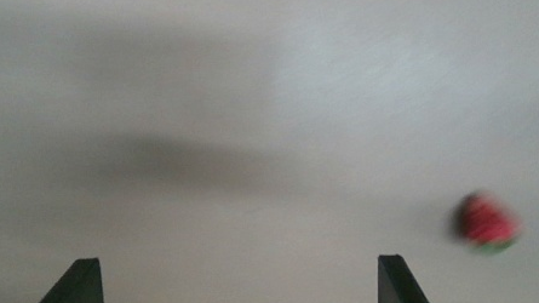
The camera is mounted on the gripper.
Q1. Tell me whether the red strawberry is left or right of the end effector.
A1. From what I can see, right.

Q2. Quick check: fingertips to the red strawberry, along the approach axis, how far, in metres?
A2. Around 0.13 m to go.

